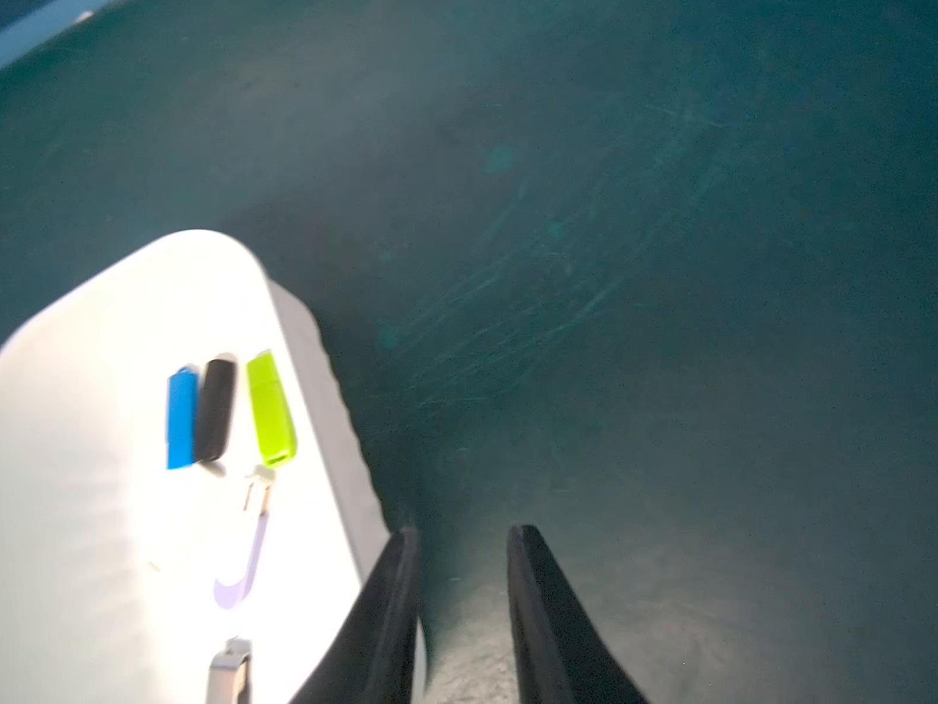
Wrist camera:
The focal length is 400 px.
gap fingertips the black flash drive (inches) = 8
